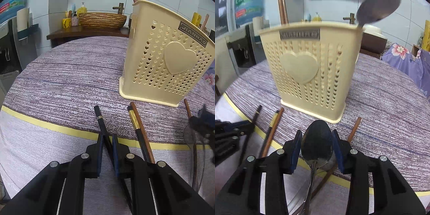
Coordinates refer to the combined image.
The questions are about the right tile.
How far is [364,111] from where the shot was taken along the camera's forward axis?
20.5 centimetres

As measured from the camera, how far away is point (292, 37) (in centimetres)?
9.1

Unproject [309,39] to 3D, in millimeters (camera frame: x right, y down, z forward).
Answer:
(-12, -70, 88)

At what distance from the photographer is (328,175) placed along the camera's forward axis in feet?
0.40

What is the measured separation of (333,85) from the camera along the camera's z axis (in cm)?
12.4

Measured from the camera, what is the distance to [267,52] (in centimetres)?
11.9

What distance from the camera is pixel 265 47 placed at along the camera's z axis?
4.42 inches

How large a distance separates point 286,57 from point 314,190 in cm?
18.4

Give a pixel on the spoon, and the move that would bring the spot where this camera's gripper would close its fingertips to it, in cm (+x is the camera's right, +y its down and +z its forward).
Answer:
[317,144], offset (0.1, 0.3, -2.6)

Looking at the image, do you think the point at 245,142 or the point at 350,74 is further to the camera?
the point at 245,142

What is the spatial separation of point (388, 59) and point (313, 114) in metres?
0.66

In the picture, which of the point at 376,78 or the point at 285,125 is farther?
the point at 376,78

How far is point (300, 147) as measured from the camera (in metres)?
0.10

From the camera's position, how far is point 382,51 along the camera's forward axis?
1.749 ft

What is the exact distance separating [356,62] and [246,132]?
0.43 meters

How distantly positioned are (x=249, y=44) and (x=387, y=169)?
96.5 centimetres

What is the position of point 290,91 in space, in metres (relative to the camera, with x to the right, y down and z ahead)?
(-0.055, -0.028, 0.171)

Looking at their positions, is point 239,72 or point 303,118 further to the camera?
point 239,72
